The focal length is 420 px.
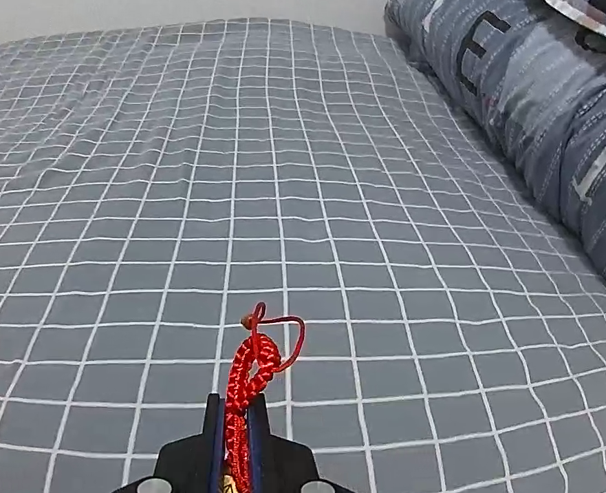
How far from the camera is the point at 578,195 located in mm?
451

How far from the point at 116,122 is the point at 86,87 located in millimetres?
192

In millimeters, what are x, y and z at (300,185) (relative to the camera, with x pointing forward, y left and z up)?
(498, 2, 72)

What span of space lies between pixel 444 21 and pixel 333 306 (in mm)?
647

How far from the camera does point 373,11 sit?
0.94 metres

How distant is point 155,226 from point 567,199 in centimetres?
51.0

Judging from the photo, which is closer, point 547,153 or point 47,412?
point 47,412

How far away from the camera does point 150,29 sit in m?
0.86

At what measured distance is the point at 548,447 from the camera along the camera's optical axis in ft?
0.81

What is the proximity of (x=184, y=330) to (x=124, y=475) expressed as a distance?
12.2 cm

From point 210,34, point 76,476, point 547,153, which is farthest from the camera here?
point 210,34

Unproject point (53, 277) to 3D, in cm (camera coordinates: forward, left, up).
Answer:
(33.0, 22.1, -2.2)

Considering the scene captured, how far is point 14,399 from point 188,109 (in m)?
0.52

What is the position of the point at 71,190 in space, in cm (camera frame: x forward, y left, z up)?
(44.3, 26.8, 7.4)

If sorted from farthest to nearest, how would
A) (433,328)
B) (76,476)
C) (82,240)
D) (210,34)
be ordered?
(210,34)
(82,240)
(433,328)
(76,476)

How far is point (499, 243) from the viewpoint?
45.7cm

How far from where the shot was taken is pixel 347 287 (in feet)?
1.20

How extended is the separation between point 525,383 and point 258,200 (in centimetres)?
32.4

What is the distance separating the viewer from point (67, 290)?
319 millimetres

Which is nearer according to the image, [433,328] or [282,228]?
[433,328]

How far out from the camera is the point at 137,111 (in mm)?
623

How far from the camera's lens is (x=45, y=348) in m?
0.27

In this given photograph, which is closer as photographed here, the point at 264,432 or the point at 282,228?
the point at 264,432
